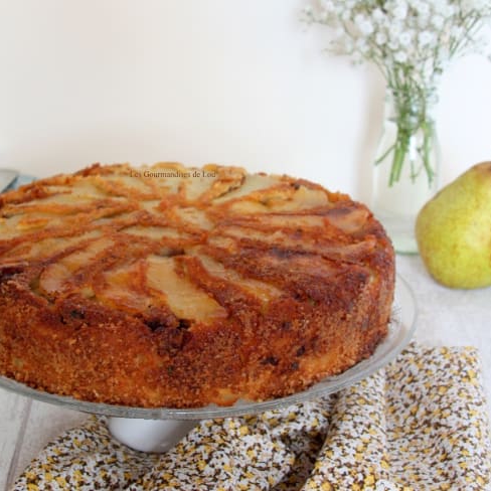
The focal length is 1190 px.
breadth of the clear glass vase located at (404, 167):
47 mm
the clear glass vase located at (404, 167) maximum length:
118 mm
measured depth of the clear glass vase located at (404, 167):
898 mm
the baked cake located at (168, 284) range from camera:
609 mm
